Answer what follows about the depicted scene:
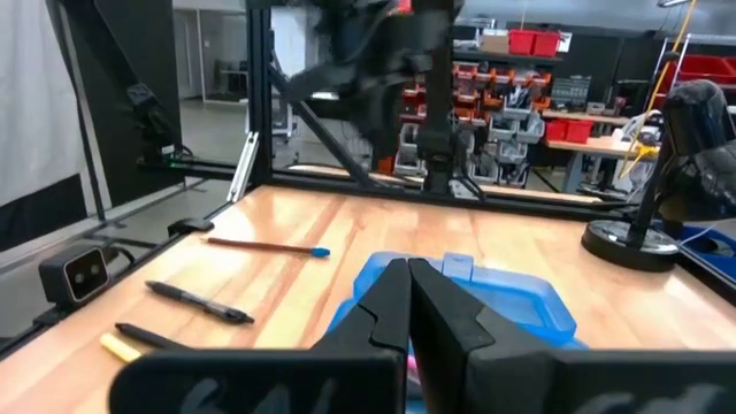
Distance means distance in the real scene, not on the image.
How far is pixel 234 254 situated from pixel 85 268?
0.517 ft

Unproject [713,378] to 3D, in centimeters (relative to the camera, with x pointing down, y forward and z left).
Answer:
(1.6, 3.4, -3.1)

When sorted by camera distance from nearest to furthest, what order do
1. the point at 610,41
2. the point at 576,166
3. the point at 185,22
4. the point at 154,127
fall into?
the point at 154,127 → the point at 576,166 → the point at 610,41 → the point at 185,22

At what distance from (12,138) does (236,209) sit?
1926 mm

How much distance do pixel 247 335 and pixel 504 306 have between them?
0.888 ft

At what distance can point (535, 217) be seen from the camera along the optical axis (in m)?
0.687

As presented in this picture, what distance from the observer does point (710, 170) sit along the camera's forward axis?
1.365ft

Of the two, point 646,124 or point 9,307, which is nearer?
point 9,307

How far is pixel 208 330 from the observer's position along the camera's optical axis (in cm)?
34.5

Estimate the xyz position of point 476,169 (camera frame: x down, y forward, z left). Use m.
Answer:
(-0.231, 2.217, -0.637)

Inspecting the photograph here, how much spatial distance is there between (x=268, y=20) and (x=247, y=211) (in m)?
0.342

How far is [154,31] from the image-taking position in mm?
2364

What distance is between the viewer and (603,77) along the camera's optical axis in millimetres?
3510

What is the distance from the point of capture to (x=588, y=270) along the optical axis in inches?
20.16

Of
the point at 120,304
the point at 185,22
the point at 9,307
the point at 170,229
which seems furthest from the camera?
the point at 185,22

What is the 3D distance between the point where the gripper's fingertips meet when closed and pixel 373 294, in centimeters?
3.2

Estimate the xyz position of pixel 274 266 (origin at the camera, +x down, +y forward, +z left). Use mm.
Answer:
(72, 463, 119)

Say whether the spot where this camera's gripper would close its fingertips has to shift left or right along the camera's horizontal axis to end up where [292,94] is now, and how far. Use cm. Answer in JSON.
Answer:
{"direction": "left", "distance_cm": 7.8}

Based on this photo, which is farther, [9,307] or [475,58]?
[475,58]

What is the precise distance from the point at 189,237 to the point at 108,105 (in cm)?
227.0

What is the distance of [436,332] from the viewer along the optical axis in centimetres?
7.2

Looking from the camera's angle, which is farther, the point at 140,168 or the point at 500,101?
the point at 500,101

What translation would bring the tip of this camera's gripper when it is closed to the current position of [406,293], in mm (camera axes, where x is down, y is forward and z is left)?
(0, -30, 3)

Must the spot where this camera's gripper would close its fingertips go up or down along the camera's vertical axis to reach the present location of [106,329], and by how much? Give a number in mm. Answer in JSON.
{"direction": "down", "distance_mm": 91}

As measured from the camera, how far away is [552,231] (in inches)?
25.00

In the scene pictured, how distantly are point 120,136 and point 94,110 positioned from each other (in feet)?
0.713

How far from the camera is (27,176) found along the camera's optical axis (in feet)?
6.098
